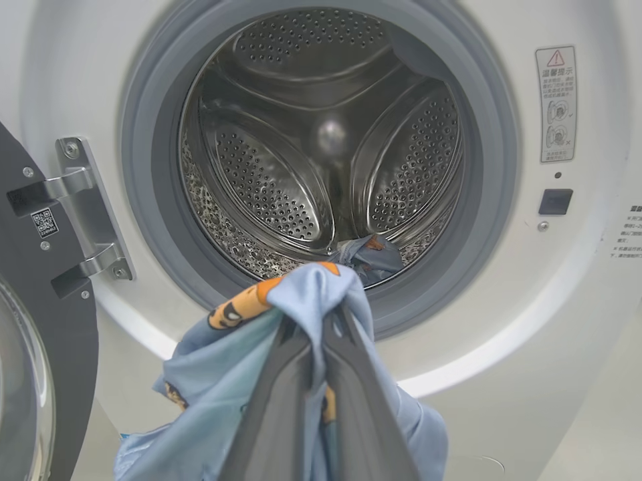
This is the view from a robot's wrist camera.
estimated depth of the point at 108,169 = 28.8 cm.
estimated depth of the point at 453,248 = 31.6 cm.
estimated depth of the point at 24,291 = 23.5 cm.
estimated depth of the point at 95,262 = 30.0 cm.
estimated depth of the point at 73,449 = 27.1 cm.
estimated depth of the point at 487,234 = 29.2 cm.
